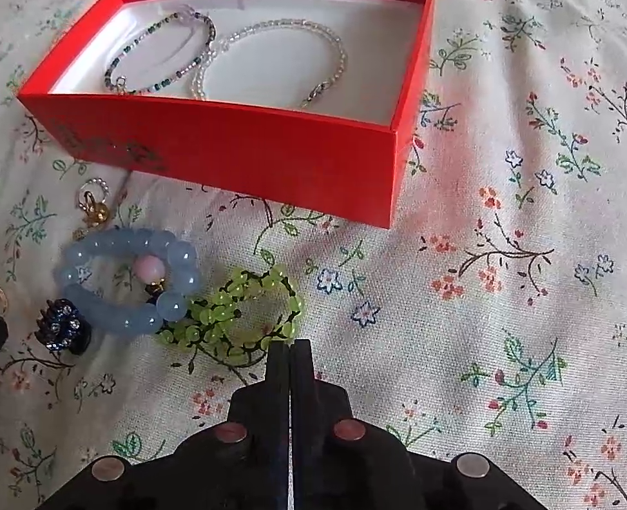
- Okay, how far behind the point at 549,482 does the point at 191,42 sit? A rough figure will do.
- Approximately 2 inches
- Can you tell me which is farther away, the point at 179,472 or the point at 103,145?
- The point at 103,145
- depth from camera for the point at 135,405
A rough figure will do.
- Approximately 5 inches
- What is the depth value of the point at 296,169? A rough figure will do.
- Approximately 5 inches
